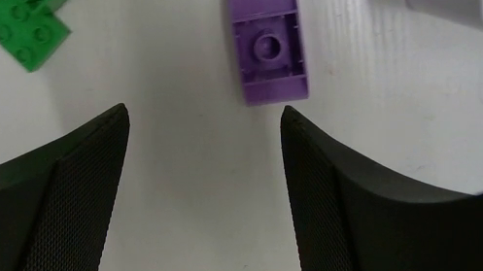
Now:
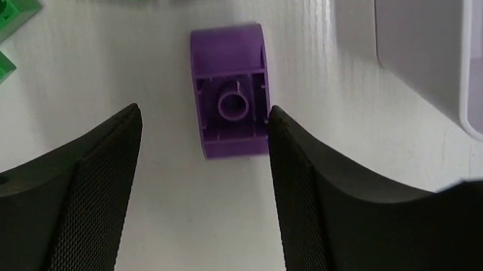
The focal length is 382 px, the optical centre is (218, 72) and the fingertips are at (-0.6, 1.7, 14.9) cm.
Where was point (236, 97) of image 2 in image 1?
[271, 39]
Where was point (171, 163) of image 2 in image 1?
[212, 109]
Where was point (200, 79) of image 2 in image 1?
[238, 23]
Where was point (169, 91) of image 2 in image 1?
[209, 41]
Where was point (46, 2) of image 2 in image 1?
out of view
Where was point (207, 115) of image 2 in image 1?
[245, 57]
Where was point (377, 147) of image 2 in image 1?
[412, 90]
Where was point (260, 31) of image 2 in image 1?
out of view
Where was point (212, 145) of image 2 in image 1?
[251, 86]
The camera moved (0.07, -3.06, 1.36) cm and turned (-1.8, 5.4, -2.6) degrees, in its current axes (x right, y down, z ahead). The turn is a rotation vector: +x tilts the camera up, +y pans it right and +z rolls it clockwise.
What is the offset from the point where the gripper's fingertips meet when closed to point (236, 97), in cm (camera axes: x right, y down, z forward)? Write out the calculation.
Match in image 1: (271, 39)
Lens distortion: small
Without the rotation = (271, 39) rotated by (1.8, -5.4, 2.6) degrees = (236, 29)
Shift in y = 29 - 97 = -68 px
Pixels from centre = 29 - 72 = -43 px
Depth = (focal length · move down - pixels from centre · move ahead) / shift = (382 · (-3.06) - (-43) · 1.36) / (-68) = (-1168.92 - (-58.48)) / (-68) = -1110.44 / (-68) = 16.3 cm
Right of the camera = (x - centre x) · depth / focal length = (236 - 218) · 16.3 / 382 = 0.8 cm
Down from the camera = (y - centre y) · depth / focal length = (97 - 72) · 16.3 / 382 = 1.1 cm
Offset = (right, down, depth) - fingertips = (0.8, 1.1, 16.3) - (-0.6, 1.7, 14.9) = (1.4, -0.6, 1.4) cm
Would the fingertips close on that exact spot? maybe
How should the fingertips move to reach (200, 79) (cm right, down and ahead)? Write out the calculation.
Match in image 1: (238, 23)
Lens distortion: small
Without the rotation = (238, 23) rotated by (1.8, -5.4, 2.6) degrees = (204, 11)
Shift in y = 11 - 79 = -68 px
Pixels from centre = 11 - 72 = -61 px
Depth = (focal length · move down - pixels from centre · move ahead) / shift = (382 · (-3.06) - (-61) · 1.36) / (-68) = (-1168.92 - (-82.96)) / (-68) = -1085.96 / (-68) = 16.0 cm
Right of the camera = (x - centre x) · depth / focal length = (200 - 218) · 16.0 / 382 = -0.8 cm
Down from the camera = (y - centre y) · depth / focal length = (79 - 72) · 16.0 / 382 = 0.3 cm
Offset = (right, down, depth) - fingertips = (-0.8, 0.3, 16.0) - (-0.6, 1.7, 14.9) = (-0.2, -1.4, 1.1) cm
Would the fingertips close on that exact spot? no
